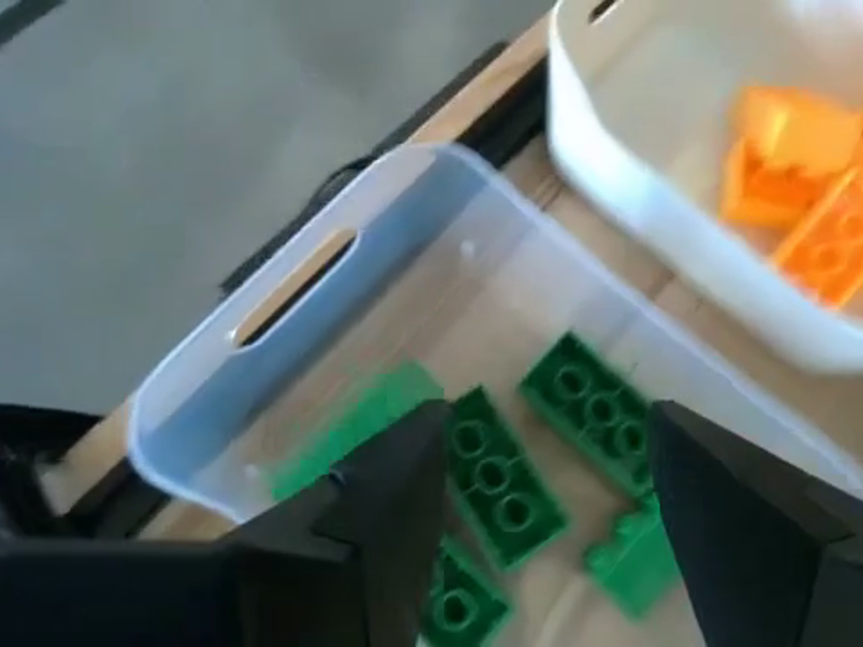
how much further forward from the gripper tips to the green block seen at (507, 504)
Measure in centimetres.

~8.8 centimetres

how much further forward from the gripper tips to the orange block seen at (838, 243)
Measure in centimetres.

~13.8 centimetres

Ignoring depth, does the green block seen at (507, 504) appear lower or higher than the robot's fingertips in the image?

lower

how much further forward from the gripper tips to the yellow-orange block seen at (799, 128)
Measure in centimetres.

~14.6 centimetres

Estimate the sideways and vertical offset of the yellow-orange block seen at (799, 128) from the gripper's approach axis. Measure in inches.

4.1 inches to the right, then 2.0 inches up

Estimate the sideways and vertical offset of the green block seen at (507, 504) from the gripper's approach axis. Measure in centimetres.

1.0 centimetres to the left, then 8.2 centimetres down

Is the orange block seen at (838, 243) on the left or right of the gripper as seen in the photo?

right

